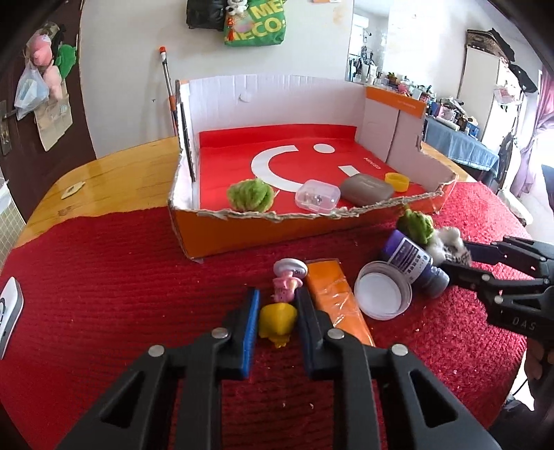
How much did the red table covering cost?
Can't tell from the photo
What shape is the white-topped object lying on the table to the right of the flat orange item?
Round
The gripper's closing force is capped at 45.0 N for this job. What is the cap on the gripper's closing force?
45.0 N
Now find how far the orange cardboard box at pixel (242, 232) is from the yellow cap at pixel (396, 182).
17.7cm
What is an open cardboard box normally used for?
Holding or storing things
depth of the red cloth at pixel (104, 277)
12.1cm
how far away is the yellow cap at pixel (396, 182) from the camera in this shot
19.9cm
